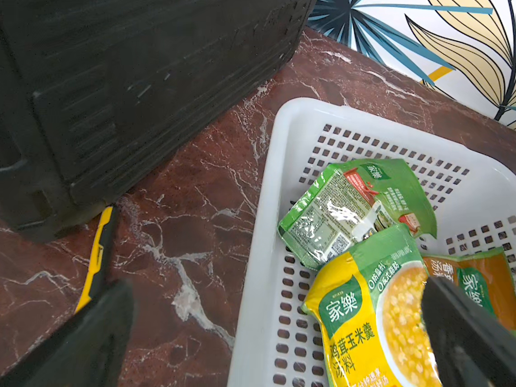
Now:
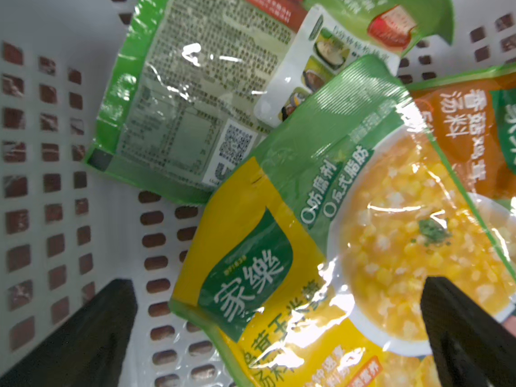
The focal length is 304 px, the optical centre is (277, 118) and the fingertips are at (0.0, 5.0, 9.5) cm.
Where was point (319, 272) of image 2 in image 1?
[372, 319]
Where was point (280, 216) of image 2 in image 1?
[359, 279]
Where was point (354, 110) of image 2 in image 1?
[394, 245]
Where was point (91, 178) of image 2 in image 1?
[274, 238]
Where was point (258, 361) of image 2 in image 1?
[338, 355]
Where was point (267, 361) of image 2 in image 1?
[342, 357]
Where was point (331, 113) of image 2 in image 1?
[384, 243]
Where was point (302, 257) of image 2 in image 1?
[366, 305]
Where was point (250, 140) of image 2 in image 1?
[347, 244]
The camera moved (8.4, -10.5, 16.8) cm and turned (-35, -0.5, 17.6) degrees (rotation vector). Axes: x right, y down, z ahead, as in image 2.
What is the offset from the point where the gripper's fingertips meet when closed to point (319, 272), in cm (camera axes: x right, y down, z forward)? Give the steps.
Same point in image 1: (372, 319)
Lens distortion: small
Without the rotation = (372, 319) rotated by (35, 0.5, -17.6) degrees = (383, 81)
Disparity in y = 81 - 272 = -191 px
Pixels from centre = 81 - 118 = -37 px
Depth = (focal length * move down - pixels from centre * move ahead) / disparity = (304 * (-10.5) - (-37) * 16.8) / (-191) = (-3192 - (-621.6)) / (-191) = -2570.4 / (-191) = 13.5 cm
Right of the camera ~ 1.8 cm
Down from the camera ~ 6.4 cm
From the fingertips = (right, down, depth) - fingertips = (1.8, 6.4, 13.5) - (0.0, 5.0, 9.5) = (1.8, 1.4, 4.0) cm
Between the fingers? no
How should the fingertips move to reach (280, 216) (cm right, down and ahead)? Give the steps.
Same point in image 1: (359, 279)
Lens distortion: small, but non-square pixels can throw off triangulation
Depth by eye ~ 12.1 cm
Right of the camera ~ 0.1 cm
Down from the camera ~ 3.6 cm
From the fingertips = (right, down, depth) - fingertips = (0.1, 3.6, 12.1) - (0.0, 5.0, 9.5) = (0.1, -1.4, 2.6) cm
Between the fingers? no
